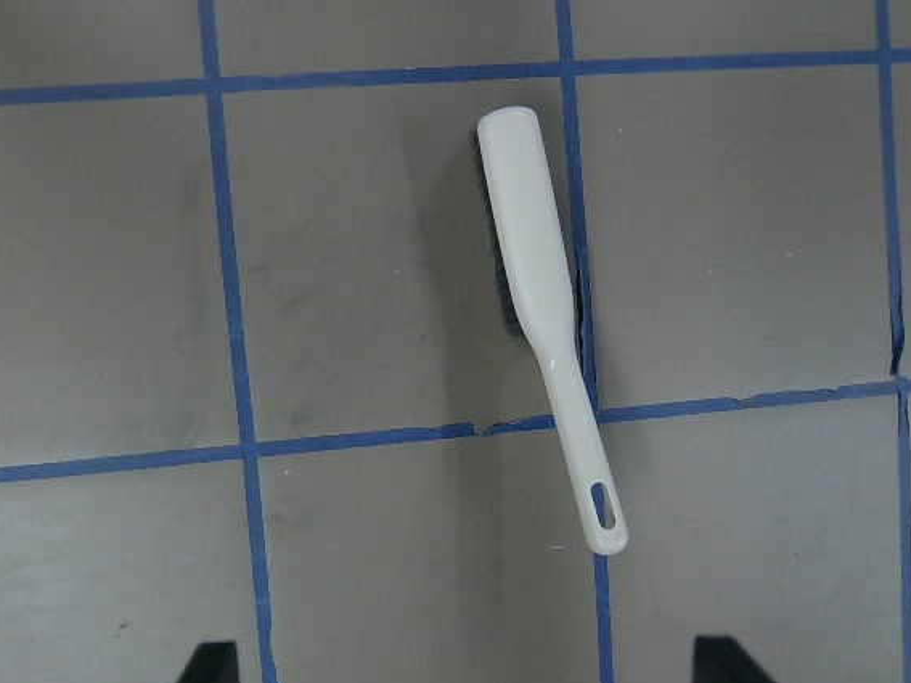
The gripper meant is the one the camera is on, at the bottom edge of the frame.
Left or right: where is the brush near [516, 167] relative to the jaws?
right
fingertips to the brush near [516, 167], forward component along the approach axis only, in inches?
12.1
